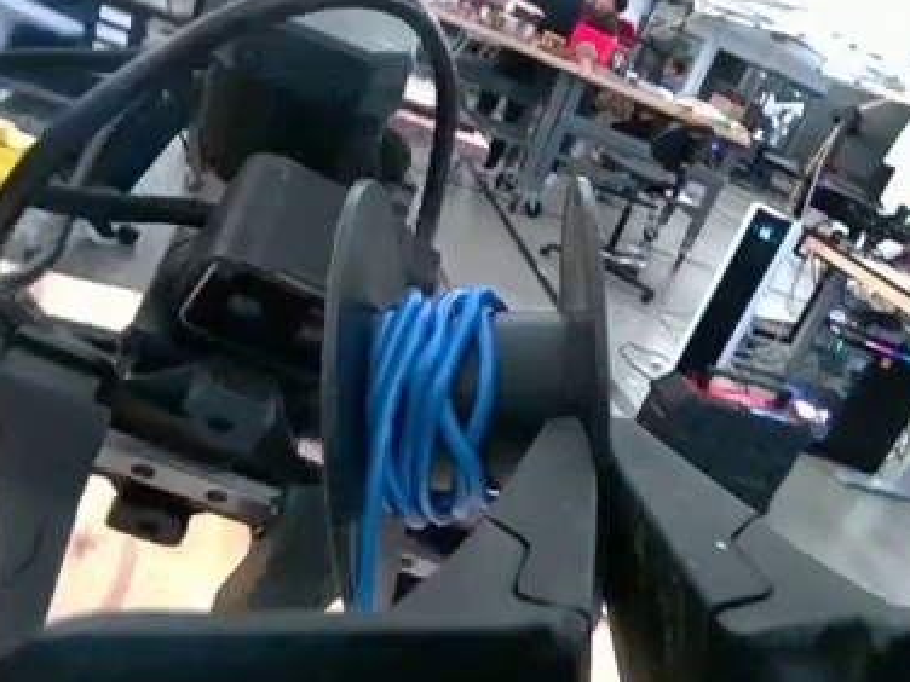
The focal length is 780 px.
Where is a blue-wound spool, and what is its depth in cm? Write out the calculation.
Pixel: (429, 330)
Endpoints: (370, 443), (481, 453)
Apparent size = √((481 - 370)² + (453 - 443)²) = 111 px
Real size ≈ 1.6 cm
Distance = focal length · real size / apparent size = 780 · 1.6 / 111 = 11.2 cm
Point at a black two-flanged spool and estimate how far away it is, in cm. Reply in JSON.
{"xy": [553, 342], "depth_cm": 12.0}
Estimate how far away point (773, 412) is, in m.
2.418
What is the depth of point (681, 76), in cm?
526.0
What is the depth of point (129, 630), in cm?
3.3
